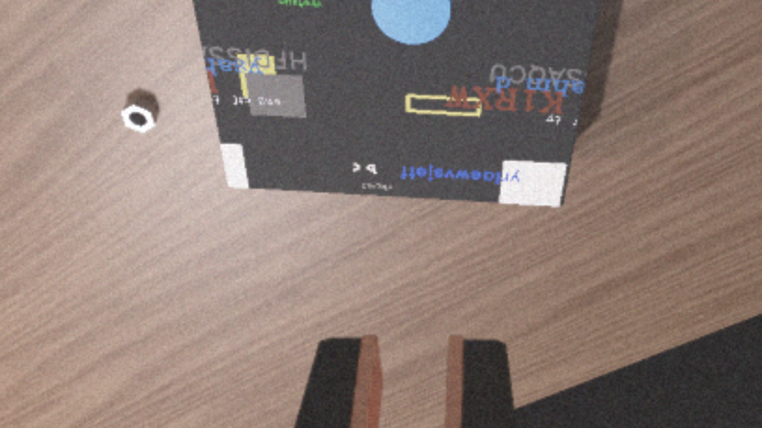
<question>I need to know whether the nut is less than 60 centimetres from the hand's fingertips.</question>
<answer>yes</answer>
